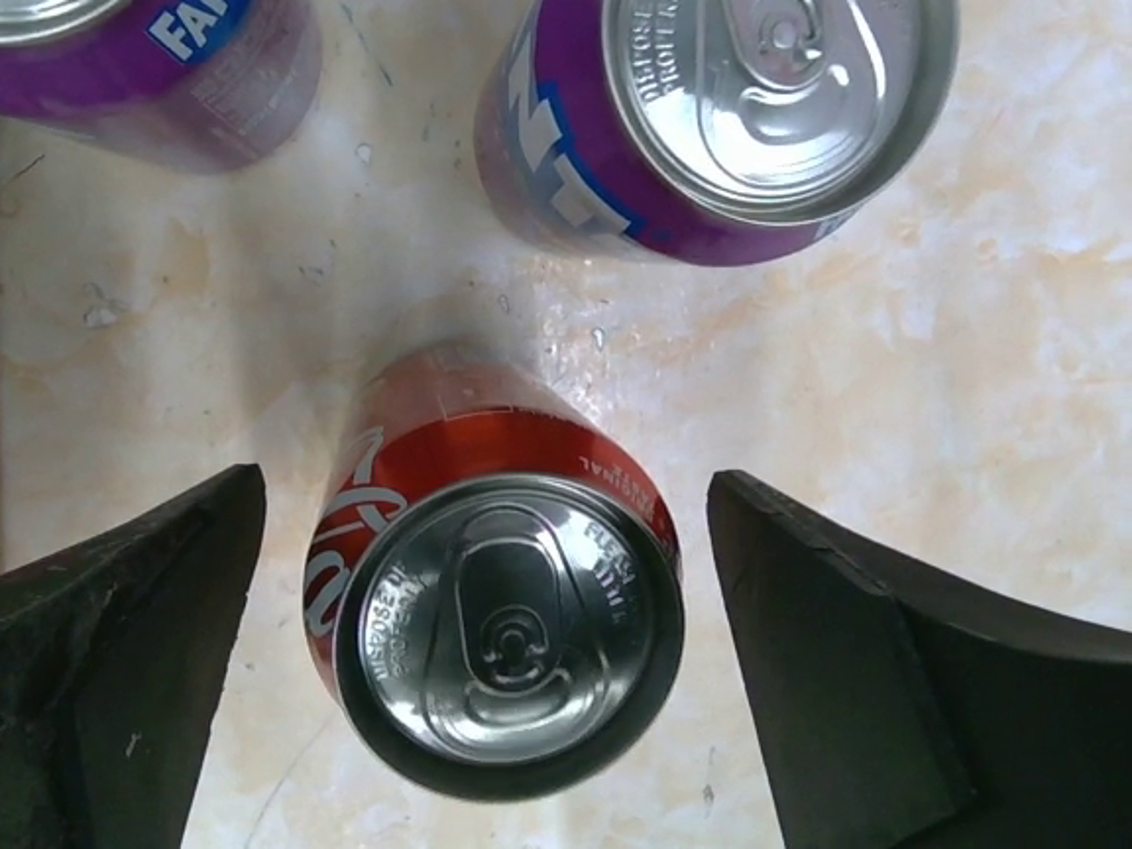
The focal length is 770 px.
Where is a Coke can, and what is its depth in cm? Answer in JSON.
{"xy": [494, 608], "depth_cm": 11.4}
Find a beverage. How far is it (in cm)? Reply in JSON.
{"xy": [148, 32], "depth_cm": 10.3}
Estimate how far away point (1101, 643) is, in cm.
7.2
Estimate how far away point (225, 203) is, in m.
0.208
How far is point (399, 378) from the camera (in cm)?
19.6
